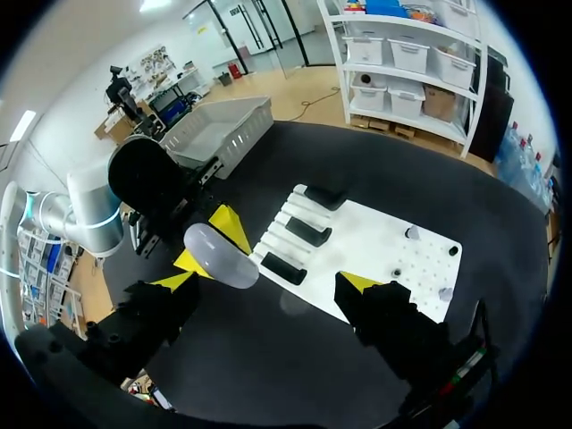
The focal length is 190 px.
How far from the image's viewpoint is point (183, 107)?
10.228 ft

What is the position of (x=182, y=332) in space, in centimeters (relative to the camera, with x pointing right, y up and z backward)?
(-15.6, -21.1, -24.2)

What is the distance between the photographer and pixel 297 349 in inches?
7.48

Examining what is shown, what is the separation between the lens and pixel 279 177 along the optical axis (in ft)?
1.168

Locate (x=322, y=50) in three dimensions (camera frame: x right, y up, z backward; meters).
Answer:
(0.849, 2.818, -2.403)

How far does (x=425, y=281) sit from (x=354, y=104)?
5.468 ft

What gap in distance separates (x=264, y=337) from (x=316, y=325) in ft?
0.234

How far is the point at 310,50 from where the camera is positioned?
2.489 meters

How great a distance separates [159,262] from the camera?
0.341 meters

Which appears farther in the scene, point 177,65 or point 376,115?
point 177,65

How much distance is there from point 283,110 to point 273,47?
176.0 cm

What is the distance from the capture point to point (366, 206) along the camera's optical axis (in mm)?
264

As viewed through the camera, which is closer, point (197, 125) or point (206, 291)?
point (206, 291)

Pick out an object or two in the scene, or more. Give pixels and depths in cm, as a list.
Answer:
- case (219, 256): 10.6 cm

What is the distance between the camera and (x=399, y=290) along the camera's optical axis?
0.063 metres

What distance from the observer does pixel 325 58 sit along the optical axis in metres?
2.524

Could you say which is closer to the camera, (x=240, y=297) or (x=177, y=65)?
(x=240, y=297)

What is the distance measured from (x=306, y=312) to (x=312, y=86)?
2.737 metres
